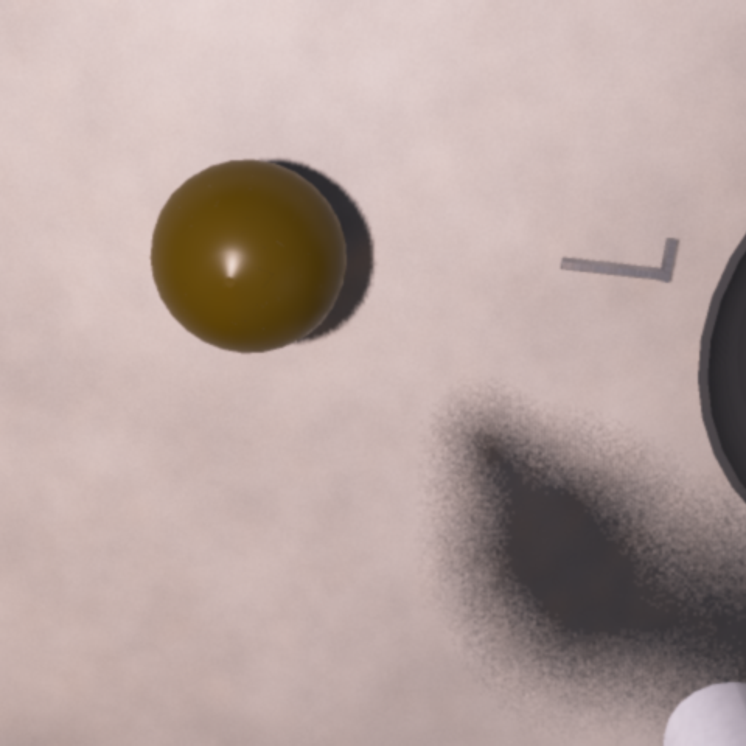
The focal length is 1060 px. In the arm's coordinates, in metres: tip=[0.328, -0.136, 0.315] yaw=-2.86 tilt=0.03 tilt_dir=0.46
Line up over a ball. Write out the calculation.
Ball: pixel (247, 257)
Going straight down, the gripper lands at: (423, 232)
Offset right in the picture ≈ -0.044 m
Offset up in the picture ≈ 0.005 m, ignoring height (the point only appears below the landing spot because of the viewpoint)
Picture right, in the arm's axes = (cos(yaw), sin(yaw)) = (cos(-2.86), sin(-2.86)) = (-0.961, -0.278)
Picture up, in the arm's axes = (-sin(yaw), cos(yaw)) = (0.278, -0.961)
Move = offset right × picture right + offset up × picture up = -0.044 × (-0.961, -0.278) + 0.005 × (0.278, -0.961) = (0.044, 0.007) m
New position = tip + move = (0.328, -0.136) + (0.044, 0.007) = (0.372, -0.129) m
Length of the move = √(0.044² + 0.007²) = 0.045 m
Lined up to begin with (within 0.02 m)? 0.045 ≥ 0.02, so no
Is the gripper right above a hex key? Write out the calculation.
Hex key: pixel (628, 269)
Going straight down, the gripper lands at: (423, 232)
Offset right in the picture ≈ 0.066 m
Offset up in the picture ≈ -0.011 m
Picture right, in the arm's axes = (cos(yaw), sin(yaw)) = (cos(-2.86), sin(-2.86)) = (-0.961, -0.278)
Picture up, in the arm's axes = (-sin(yaw), cos(yaw)) = (0.278, -0.961)
Move = offset right × picture right + offset up × picture up = 0.066 × (-0.961, -0.278) + (-0.011) × (0.278, -0.961) = (-0.066, -0.008) m
New position = tip + move = (0.328, -0.136) + (-0.066, -0.008) = (0.262, -0.144) m
Length of the move = √((-0.066)² + (-0.008)²) = 0.066 m
Lined up (within 0.02 m)? 0.066 ≥ 0.02, so no
